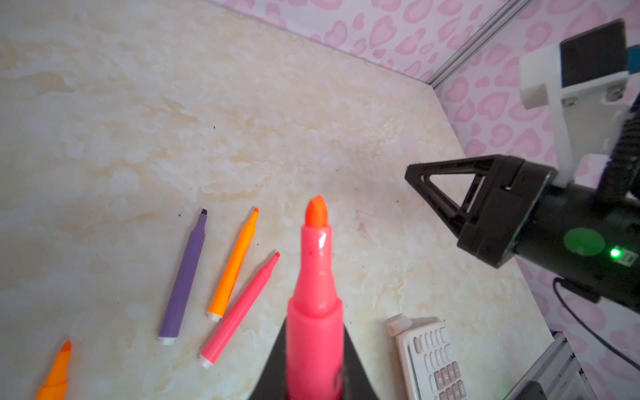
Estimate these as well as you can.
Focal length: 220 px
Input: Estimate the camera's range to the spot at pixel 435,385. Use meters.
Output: 0.291
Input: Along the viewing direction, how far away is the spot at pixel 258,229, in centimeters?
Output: 28.4
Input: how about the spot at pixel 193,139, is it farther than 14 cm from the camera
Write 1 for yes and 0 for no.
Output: 1
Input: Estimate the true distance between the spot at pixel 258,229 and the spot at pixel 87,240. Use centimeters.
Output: 15.9
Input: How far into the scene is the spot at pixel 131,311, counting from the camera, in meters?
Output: 0.201
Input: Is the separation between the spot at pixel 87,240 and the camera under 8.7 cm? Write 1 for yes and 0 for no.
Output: 0
